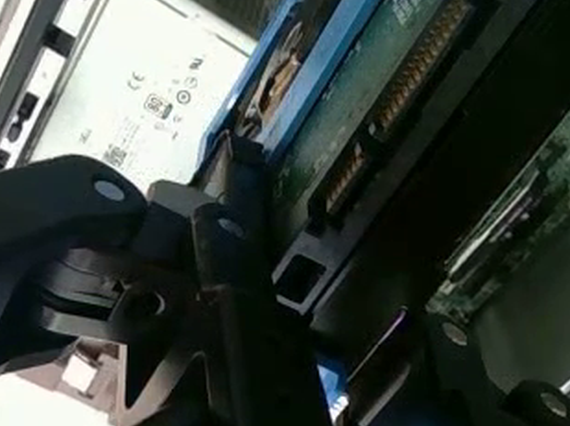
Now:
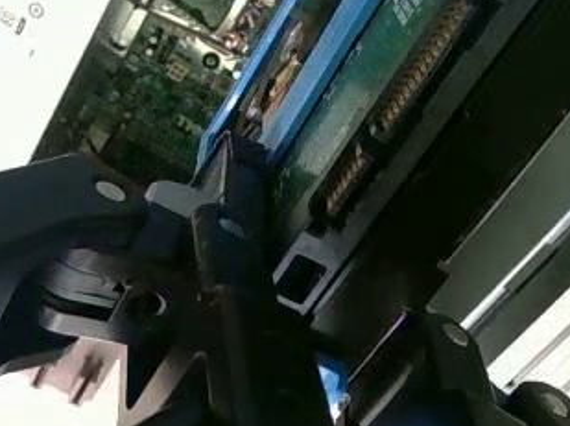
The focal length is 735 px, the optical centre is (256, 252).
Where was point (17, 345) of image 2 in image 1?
on the gripper
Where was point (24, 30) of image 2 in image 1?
[170, 115]
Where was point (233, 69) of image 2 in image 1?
hidden
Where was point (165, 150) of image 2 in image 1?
hidden
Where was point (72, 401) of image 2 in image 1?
out of view
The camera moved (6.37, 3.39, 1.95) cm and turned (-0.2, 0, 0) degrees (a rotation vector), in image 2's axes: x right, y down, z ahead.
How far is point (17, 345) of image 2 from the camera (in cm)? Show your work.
In image 1: it moves with the camera, so can't triangulate
Depth ≈ 10.3 cm
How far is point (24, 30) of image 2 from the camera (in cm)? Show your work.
In image 1: (170, 115)
Lens distortion: small
Corrected for the turn = (170, 115) rotated by (0.2, 0, 0) degrees = (170, 112)
Shift in x = 170 - 24 = 146 px
Pixels from centre = 170 - 256 = -86 px
Depth = (focal length · move right - pixels from centre · move ahead) / shift = (735 · 6.37 - (-86) · 1.95) / 146 = (4681.95 - (-167.7)) / 146 = 4849.65 / 146 = 33.2 cm
